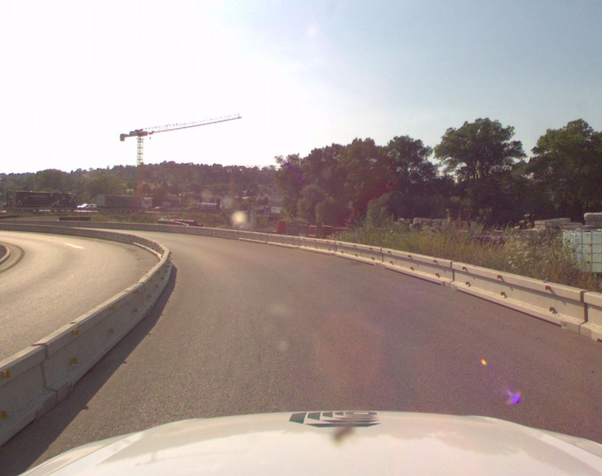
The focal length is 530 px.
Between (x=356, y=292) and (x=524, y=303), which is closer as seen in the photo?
(x=524, y=303)

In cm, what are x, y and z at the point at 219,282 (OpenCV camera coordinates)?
(-181, 97, 1236)

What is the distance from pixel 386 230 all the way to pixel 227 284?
7907 mm

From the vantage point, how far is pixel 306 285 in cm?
1125

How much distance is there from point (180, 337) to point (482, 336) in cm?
370

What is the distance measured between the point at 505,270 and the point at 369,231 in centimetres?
884

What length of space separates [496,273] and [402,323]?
216cm

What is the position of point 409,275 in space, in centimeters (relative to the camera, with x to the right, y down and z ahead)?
(252, 84, 1216)

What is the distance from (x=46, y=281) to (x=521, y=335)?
11754 mm

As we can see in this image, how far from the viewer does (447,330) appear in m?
6.70

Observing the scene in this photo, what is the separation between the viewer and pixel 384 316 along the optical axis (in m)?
7.64

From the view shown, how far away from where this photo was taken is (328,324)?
7320 mm

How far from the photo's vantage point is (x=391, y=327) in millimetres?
6970

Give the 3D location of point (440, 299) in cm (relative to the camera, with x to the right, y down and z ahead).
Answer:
(239, 101, 898)

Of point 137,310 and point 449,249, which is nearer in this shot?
point 137,310

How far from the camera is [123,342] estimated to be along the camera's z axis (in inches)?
264

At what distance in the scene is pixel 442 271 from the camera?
10.8 meters

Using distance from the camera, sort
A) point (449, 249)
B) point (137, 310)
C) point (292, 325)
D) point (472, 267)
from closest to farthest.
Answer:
point (292, 325)
point (137, 310)
point (472, 267)
point (449, 249)

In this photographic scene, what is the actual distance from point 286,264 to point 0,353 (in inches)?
390

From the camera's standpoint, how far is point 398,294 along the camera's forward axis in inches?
381

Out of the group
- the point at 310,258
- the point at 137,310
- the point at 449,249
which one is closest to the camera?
the point at 137,310

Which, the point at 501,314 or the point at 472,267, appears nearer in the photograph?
the point at 501,314

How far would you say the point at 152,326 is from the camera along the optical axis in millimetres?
7685
